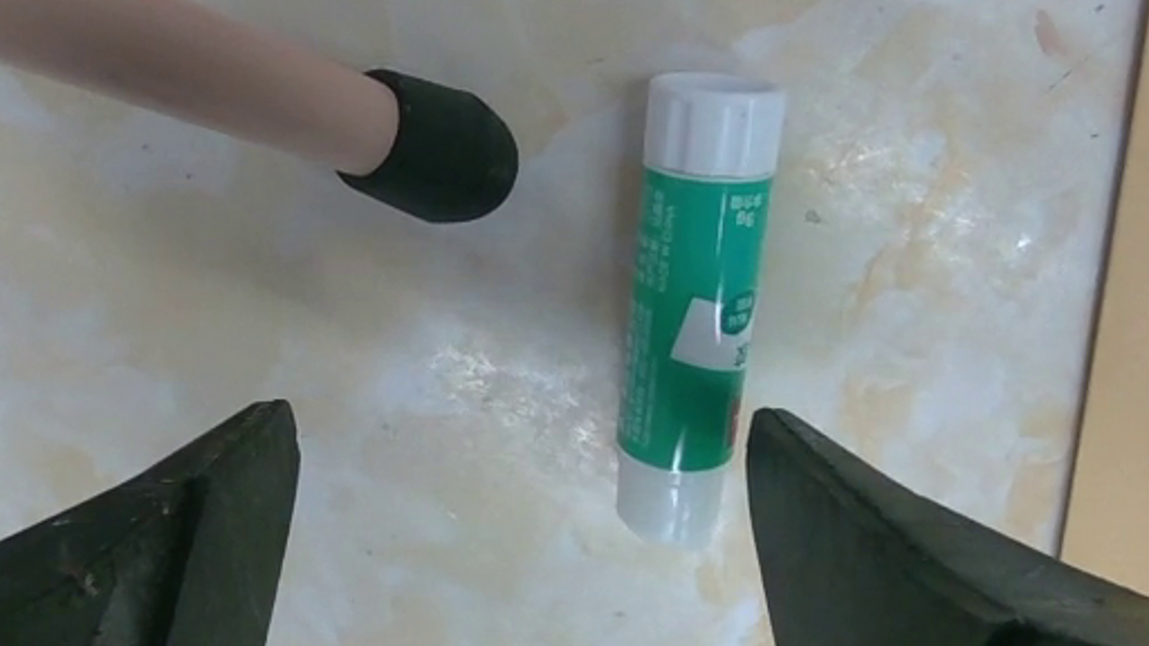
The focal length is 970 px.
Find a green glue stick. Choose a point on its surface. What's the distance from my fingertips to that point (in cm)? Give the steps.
Where the fingertips would meet: pixel (514, 436), depth ≈ 14.9 cm
Green glue stick: pixel (712, 128), depth ≈ 13.5 cm
Ahead = object depth − fingertip depth = 13.5 − 14.9 = -1.4 cm
Right of the fingertips ≈ 2.8 cm
Down from the fingertips ≈ -4.4 cm
Straight-line distance = √(ahead² + right² + down²) = √((-1.4)² + 2.8² + (-4.4)²) = 5.4 cm
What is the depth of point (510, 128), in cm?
14.9
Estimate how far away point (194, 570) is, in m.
0.106
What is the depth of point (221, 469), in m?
0.114
